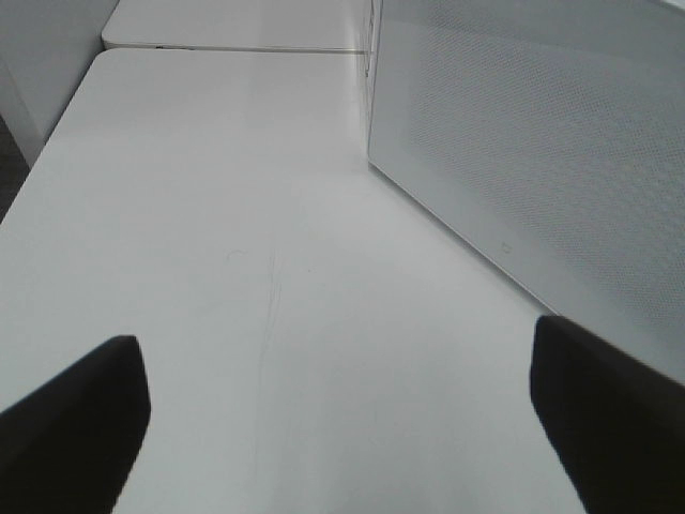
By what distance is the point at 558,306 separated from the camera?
0.415 m

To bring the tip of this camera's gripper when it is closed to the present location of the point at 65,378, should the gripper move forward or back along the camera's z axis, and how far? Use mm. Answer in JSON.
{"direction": "back", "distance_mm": 24}

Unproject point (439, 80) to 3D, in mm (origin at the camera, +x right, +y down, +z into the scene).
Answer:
(77, -119, 412)

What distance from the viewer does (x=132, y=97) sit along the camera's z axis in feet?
2.038

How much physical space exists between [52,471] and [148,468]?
11.52 inches

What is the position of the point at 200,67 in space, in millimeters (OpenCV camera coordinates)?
(-176, -208, 669)

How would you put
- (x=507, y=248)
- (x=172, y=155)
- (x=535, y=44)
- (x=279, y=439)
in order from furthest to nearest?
(x=172, y=155), (x=507, y=248), (x=279, y=439), (x=535, y=44)

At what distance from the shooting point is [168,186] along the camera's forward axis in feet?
1.712

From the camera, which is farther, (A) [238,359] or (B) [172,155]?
(B) [172,155]

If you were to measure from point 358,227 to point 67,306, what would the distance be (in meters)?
0.251

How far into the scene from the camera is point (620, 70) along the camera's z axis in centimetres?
29.4

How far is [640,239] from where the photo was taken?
32.8cm

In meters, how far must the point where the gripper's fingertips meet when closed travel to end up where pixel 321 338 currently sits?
0.294

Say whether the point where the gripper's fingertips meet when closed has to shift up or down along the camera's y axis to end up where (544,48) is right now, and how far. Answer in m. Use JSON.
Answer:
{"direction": "up", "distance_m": 0.145}

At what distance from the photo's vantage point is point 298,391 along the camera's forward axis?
380mm

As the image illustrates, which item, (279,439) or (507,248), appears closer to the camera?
(279,439)

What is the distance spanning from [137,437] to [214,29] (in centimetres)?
71.1

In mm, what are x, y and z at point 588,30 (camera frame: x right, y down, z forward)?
(139, -114, 299)

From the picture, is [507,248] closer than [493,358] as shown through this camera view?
No

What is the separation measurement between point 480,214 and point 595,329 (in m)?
0.122

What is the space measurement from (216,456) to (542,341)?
0.291 metres

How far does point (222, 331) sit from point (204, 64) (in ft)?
1.311

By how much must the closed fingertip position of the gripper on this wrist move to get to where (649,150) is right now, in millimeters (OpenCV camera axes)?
(173, -78, 178)

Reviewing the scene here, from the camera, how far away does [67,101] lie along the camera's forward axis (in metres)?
0.621

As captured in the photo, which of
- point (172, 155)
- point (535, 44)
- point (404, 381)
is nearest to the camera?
point (535, 44)

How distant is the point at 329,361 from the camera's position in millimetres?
397

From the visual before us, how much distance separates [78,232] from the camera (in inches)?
18.80
